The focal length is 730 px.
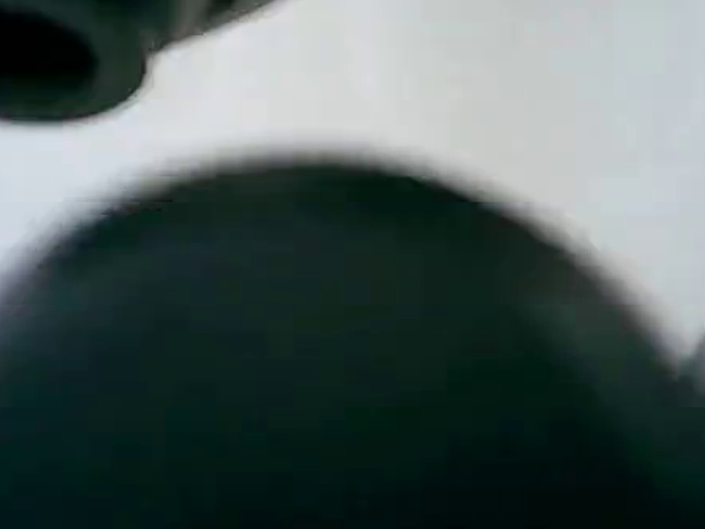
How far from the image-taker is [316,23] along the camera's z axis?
19.7 centimetres

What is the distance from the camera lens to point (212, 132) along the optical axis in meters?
0.21

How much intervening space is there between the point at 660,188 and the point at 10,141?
0.19 meters

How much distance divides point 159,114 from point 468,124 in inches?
3.48

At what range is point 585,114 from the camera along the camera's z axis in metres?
0.20

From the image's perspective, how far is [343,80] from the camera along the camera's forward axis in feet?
0.66

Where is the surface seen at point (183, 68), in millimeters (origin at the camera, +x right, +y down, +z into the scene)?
(-48, -55, 202)

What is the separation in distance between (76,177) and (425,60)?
107 mm

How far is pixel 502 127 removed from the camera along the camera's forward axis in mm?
205

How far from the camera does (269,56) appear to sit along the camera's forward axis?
0.658 feet

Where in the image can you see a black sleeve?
[0,45]

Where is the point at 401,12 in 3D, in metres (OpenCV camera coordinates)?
(0.013, -0.068, 0.196)

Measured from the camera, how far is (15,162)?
0.21 m

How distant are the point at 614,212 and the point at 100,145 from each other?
0.15 meters

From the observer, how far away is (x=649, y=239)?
0.21m
